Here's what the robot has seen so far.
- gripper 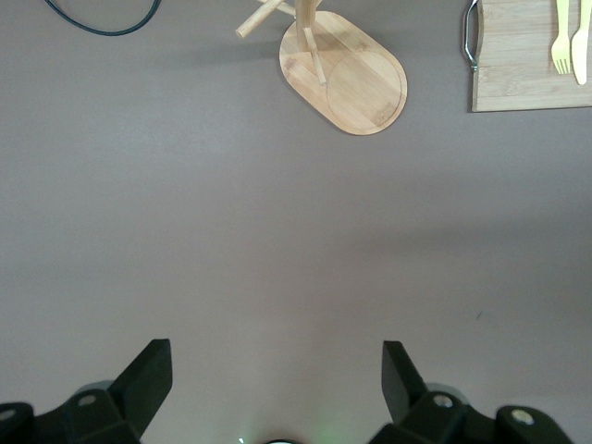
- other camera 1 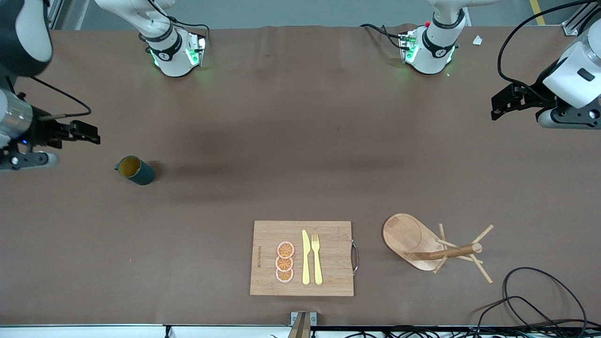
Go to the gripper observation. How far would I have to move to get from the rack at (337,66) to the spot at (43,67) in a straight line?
47.5 centimetres
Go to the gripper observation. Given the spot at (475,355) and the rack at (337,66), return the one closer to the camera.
the rack at (337,66)
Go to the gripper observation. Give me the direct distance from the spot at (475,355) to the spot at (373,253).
28.2 centimetres
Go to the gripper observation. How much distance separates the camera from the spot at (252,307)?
65.4 centimetres
